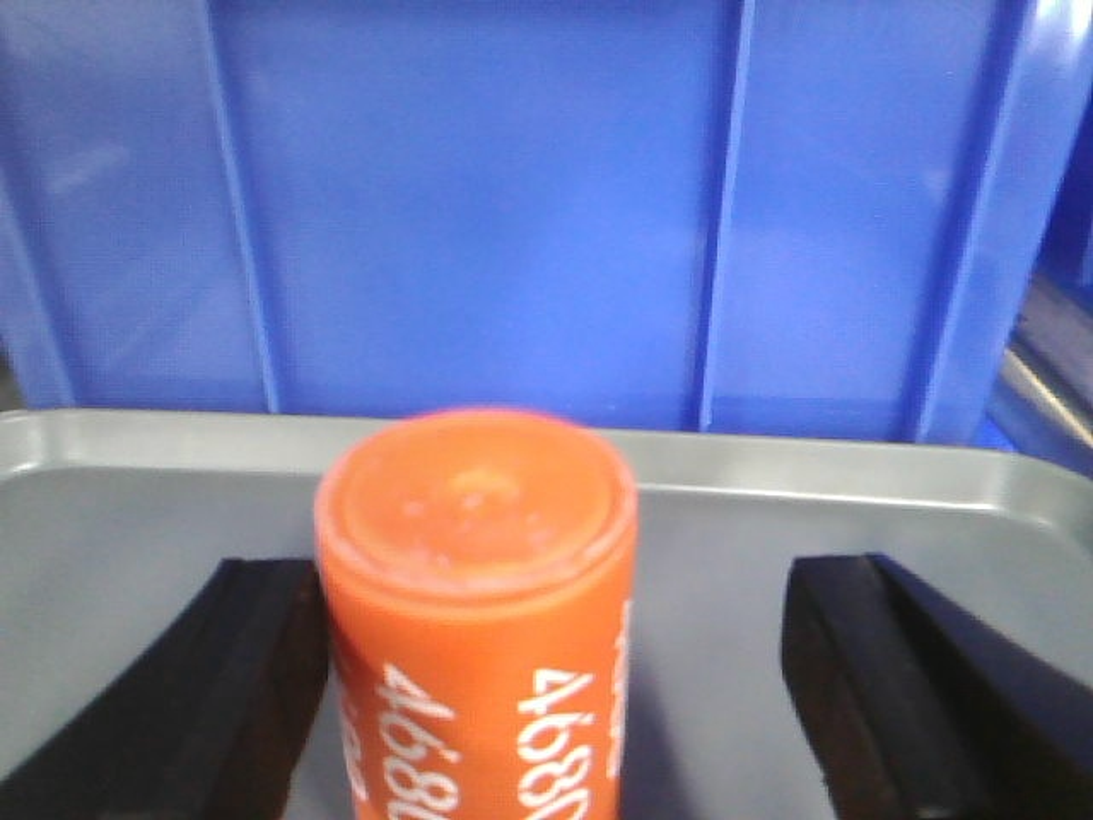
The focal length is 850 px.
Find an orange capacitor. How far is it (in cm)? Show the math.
Position in the image: (475, 528)
Edges: (332, 615), (627, 615)
Size in pixels = 627 - 332 = 295 px
Physical size ~ 3.9 cm
Depth = focal length * physical size / size in pixels = 850 * 3.9 / 295 = 11.2 cm
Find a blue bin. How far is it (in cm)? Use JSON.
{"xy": [673, 214], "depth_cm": 24.6}
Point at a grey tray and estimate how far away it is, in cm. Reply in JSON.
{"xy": [123, 504], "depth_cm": 25.4}
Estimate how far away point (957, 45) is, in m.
0.22
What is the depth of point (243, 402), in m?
0.28
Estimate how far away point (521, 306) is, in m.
0.26
